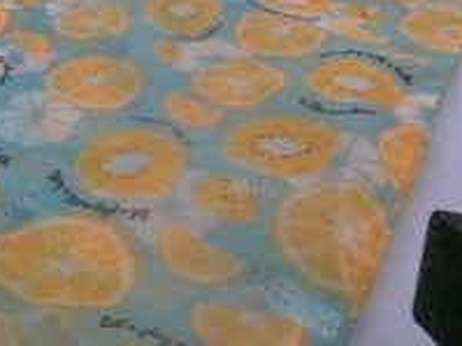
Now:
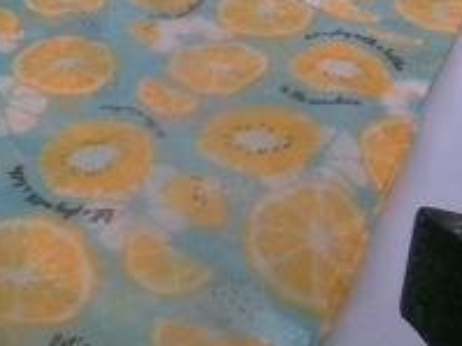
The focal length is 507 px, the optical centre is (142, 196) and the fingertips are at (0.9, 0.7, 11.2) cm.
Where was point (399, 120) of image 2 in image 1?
[412, 128]
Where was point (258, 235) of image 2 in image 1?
[288, 229]
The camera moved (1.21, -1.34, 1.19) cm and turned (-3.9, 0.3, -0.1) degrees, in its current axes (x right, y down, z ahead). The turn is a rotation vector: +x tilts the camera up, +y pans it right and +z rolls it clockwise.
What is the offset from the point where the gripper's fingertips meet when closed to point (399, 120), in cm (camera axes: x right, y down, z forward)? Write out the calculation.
In image 1: (412, 128)
Lens distortion: small
Without the rotation = (412, 128) rotated by (3.9, -0.3, 0.1) degrees = (412, 93)
Parallax in y = 93 - 120 = -27 px
Pixels from centre = 93 - 196 = -103 px
Depth = (focal length * move down - pixels from centre * move ahead) / parallax = (507 * (-1.34) - (-103) * 1.19) / (-27) = (-679.38 - (-122.57)) / (-27) = -556.81 / (-27) = 20.6 cm
Right of the camera = (x - centre x) * depth / focal length = (399 - 142) * 20.6 / 507 = 10.4 cm
Down from the camera = (y - centre y) * depth / focal length = (120 - 196) * 20.6 / 507 = -3.1 cm
From the fingertips = (right, down, depth) - fingertips = (10.4, -3.1, 20.6) - (0.9, 0.7, 11.2) = (9.5, -3.8, 9.4) cm
Between the fingers? no
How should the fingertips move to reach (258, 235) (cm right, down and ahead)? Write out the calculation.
In image 1: (288, 229)
Lens distortion: small
Without the rotation = (288, 229) rotated by (3.9, -0.3, 0.1) degrees = (285, 195)
Parallax in y = 195 - 235 = -40 px
Pixels from centre = 195 - 196 = -1 px
Depth = (focal length * move down - pixels from centre * move ahead) / parallax = (507 * (-1.34) - (-1) * 1.19) / (-40) = (-679.38 - (-1.19)) / (-40) = -678.19 / (-40) = 17.0 cm
Right of the camera = (x - centre x) * depth / focal length = (258 - 142) * 17.0 / 507 = 3.9 cm
Down from the camera = (y - centre y) * depth / focal length = (235 - 196) * 17.0 / 507 = 1.3 cm
From the fingertips = (right, down, depth) - fingertips = (3.9, 1.3, 17.0) - (0.9, 0.7, 11.2) = (3.0, 0.6, 5.8) cm
Between the fingers? no
